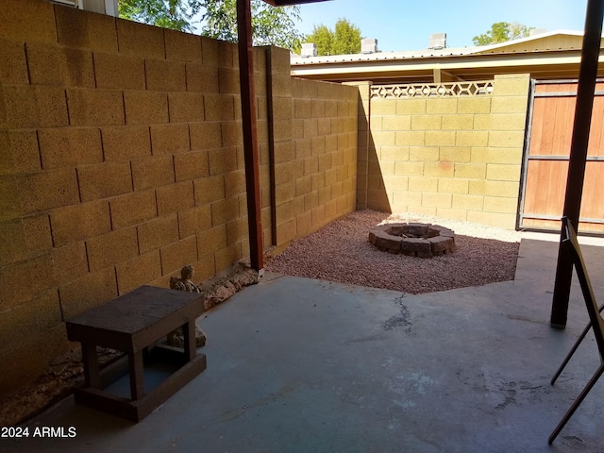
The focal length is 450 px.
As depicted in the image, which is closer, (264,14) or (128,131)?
(128,131)

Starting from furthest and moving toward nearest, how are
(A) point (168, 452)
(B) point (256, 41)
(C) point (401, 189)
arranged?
1. (B) point (256, 41)
2. (C) point (401, 189)
3. (A) point (168, 452)

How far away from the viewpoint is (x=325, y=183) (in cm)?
646

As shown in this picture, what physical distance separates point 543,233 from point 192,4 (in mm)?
11694

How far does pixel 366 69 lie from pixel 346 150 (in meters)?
5.30

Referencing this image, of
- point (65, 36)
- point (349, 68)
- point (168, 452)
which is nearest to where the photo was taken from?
point (168, 452)

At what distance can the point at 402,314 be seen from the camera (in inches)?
142

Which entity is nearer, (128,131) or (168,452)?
(168,452)

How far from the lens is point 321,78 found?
12.7 meters

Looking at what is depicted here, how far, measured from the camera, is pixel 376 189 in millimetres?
7496

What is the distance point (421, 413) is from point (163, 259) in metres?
2.27

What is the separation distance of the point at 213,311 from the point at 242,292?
0.49 m

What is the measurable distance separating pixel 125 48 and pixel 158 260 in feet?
5.19

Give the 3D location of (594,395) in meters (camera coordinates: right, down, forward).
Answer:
(1.65, 0.96, 2.51)

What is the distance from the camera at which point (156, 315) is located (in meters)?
2.47

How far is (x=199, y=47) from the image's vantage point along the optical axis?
3812mm

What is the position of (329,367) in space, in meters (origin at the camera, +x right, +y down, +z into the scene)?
(0.18, 0.90, 2.83)

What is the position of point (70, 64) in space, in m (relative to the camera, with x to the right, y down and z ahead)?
(-1.41, -0.99, 2.71)

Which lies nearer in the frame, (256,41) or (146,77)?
(146,77)

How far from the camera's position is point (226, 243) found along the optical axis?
4398 millimetres

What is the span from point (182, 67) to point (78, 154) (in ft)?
4.16

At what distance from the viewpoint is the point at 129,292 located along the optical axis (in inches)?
120

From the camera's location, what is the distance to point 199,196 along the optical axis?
3.95 meters
